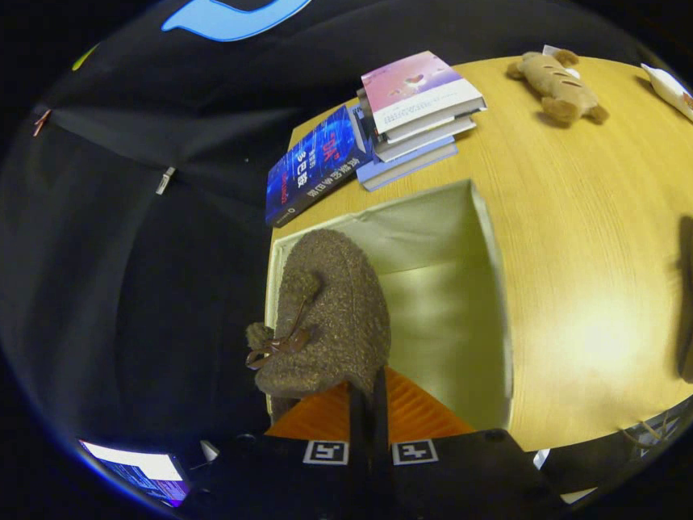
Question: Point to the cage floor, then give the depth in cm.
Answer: I don't see the cage floor anywhere in the frame.

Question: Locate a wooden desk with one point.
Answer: (x=590, y=230)

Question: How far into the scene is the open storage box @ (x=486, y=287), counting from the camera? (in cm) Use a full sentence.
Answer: The scene depth at the open storage box @ (x=486, y=287) is 28.2 centimetres.

